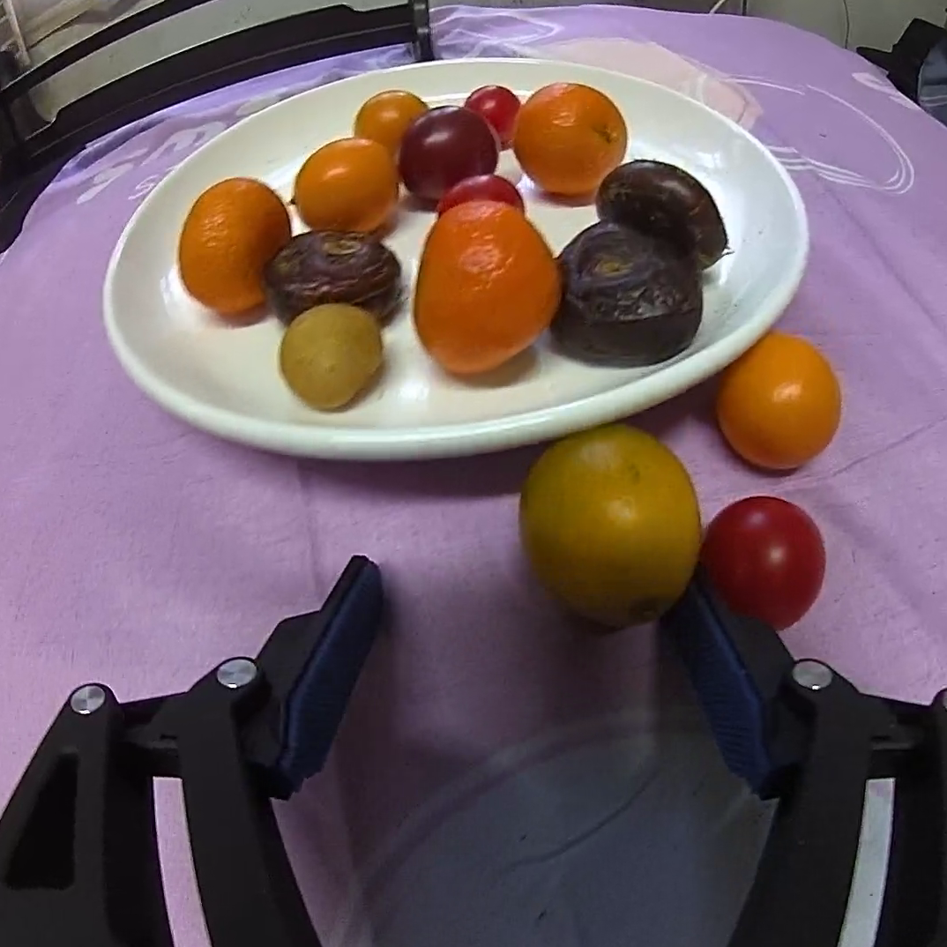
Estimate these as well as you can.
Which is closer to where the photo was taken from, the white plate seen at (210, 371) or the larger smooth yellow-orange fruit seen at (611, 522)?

the larger smooth yellow-orange fruit

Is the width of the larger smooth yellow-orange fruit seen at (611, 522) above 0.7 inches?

yes

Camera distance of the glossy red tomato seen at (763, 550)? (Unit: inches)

approx. 4.0 inches

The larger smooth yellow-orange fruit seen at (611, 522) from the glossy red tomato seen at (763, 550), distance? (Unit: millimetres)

approx. 35 millimetres

